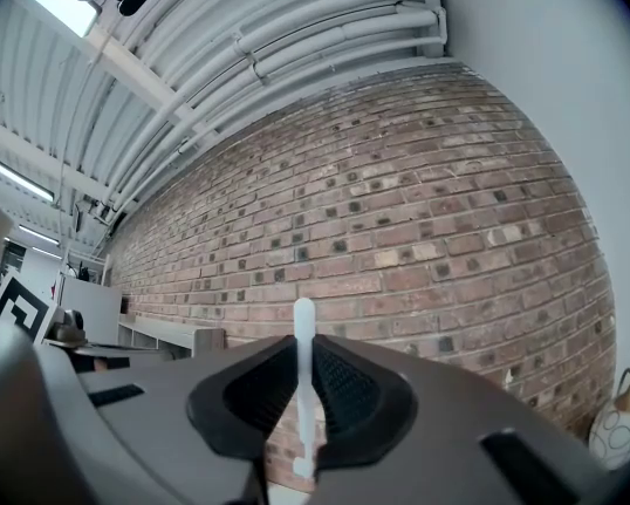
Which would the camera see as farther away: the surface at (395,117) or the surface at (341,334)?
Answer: surface at (395,117)
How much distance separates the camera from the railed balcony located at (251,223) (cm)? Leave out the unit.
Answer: no railed balcony visible
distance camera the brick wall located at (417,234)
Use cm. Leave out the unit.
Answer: 45.2
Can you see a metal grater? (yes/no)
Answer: no
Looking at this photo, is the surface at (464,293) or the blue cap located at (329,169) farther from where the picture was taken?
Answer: no blue cap in this image
